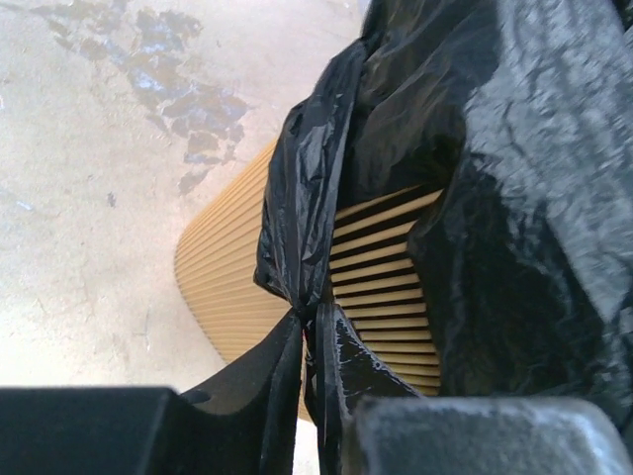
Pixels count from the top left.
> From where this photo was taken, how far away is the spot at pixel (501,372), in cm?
11.8 centimetres or so.
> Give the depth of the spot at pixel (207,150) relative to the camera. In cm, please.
It's about 37.9 centimetres away.
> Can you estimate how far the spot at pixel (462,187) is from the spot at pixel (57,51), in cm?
I get 34.4 centimetres.
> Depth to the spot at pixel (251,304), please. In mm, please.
It's roughly 242 millimetres from the lens.
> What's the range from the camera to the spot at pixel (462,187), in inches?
About 4.1 inches.
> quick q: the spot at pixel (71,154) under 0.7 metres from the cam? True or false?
true
